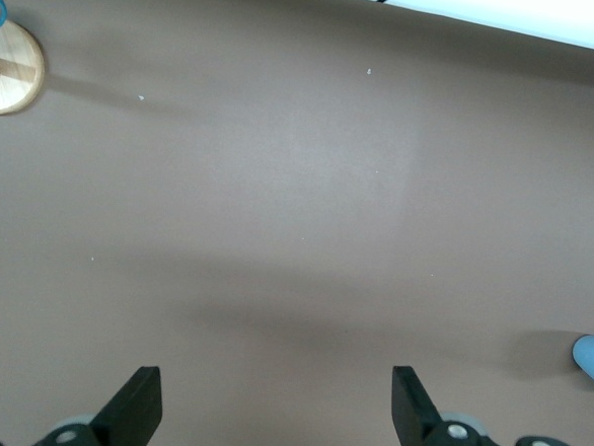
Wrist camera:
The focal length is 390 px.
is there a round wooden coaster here Yes.
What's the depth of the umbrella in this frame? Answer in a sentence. I can't see the umbrella here.
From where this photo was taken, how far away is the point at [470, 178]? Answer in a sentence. In this image, the depth of the point at [470, 178] is roughly 0.574 m.
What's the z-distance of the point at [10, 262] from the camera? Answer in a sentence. Looking through the camera, the point at [10, 262] is about 0.578 m away.
